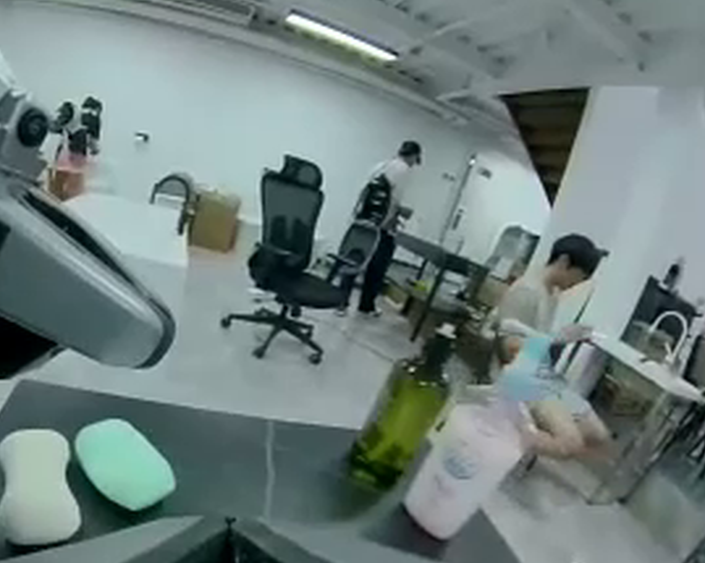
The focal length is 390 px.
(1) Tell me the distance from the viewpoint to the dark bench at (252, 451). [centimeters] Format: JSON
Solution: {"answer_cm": 34.2}
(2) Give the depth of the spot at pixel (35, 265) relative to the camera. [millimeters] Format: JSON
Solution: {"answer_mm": 99}
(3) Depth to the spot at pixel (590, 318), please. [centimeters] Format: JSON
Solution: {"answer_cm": 271.6}
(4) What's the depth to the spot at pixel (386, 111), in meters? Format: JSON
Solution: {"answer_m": 5.285}
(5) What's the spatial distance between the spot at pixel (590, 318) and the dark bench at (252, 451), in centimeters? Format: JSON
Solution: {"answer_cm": 294.5}
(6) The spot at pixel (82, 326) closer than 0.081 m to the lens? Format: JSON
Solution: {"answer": false}
